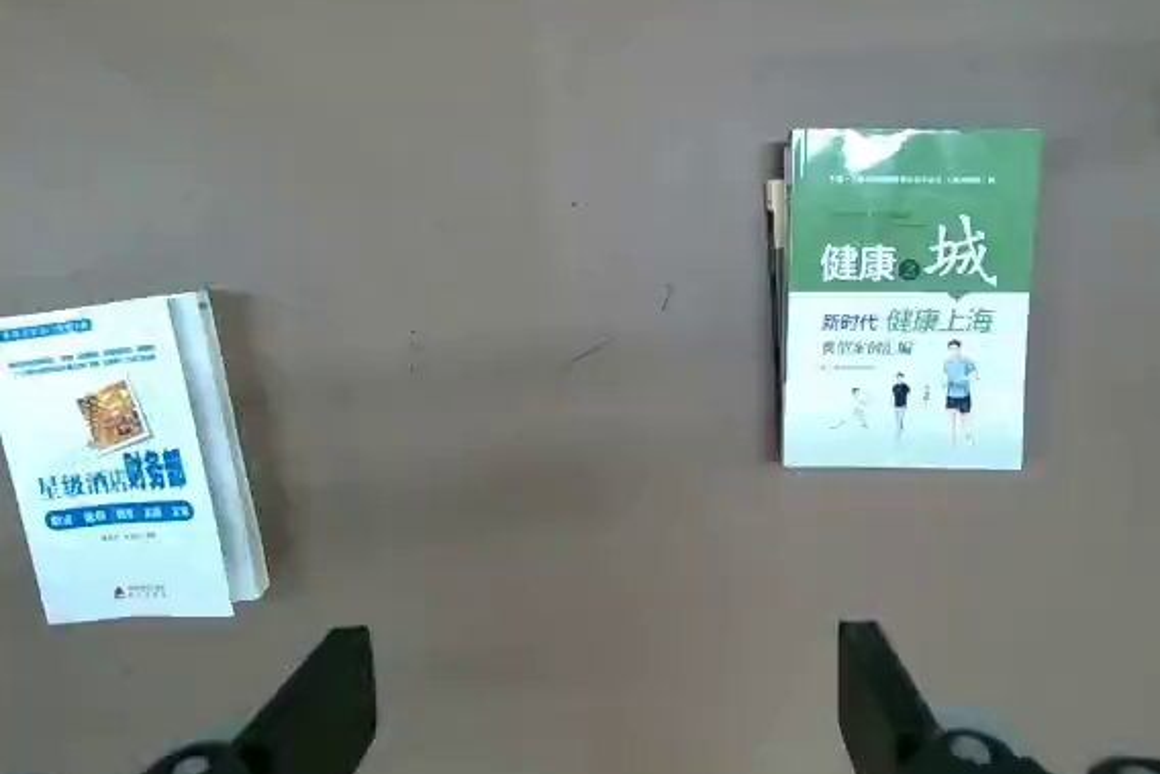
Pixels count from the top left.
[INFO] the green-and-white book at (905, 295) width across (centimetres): 17.9
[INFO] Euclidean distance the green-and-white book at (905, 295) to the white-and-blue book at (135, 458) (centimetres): 56.6
